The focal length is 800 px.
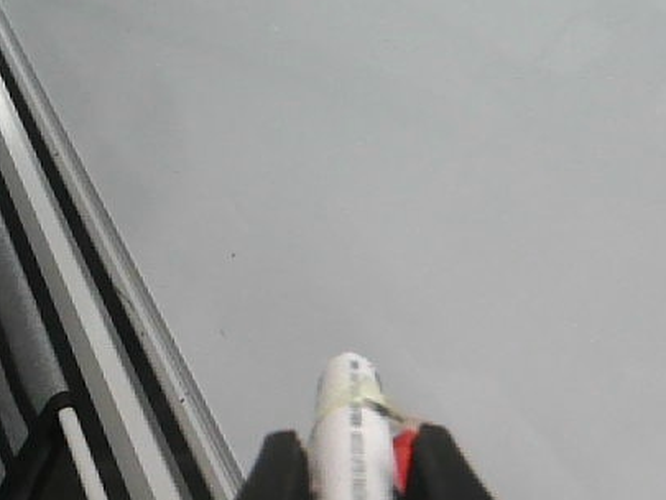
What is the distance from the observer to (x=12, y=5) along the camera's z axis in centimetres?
63.0

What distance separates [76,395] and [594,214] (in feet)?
1.14

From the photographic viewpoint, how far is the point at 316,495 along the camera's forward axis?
0.312 ft

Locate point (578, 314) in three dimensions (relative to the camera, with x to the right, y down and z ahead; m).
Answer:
(0.076, 0.020, 0.248)

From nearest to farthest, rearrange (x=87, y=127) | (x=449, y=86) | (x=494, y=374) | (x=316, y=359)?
1. (x=494, y=374)
2. (x=449, y=86)
3. (x=316, y=359)
4. (x=87, y=127)

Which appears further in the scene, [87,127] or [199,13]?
[87,127]

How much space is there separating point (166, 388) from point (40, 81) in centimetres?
28.3

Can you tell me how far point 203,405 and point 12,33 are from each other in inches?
15.10

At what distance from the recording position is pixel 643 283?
0.23m

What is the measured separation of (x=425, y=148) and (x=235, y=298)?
0.12 m

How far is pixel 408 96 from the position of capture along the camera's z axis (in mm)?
314

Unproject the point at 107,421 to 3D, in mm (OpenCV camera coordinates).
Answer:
(-121, 92, 435)

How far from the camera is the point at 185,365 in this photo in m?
0.40

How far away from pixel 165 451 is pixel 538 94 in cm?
25.8

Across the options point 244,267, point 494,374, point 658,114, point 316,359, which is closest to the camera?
point 658,114

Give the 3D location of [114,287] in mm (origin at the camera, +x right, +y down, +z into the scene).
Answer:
(-125, 21, 465)

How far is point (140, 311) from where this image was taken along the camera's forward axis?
0.43m

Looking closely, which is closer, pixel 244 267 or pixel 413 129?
pixel 413 129

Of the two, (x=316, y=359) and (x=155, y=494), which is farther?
(x=155, y=494)

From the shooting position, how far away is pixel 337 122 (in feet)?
1.12

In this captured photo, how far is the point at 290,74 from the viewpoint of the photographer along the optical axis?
369 mm

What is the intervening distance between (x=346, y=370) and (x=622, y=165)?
14.9 centimetres

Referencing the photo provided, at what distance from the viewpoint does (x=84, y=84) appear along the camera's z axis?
0.52 m
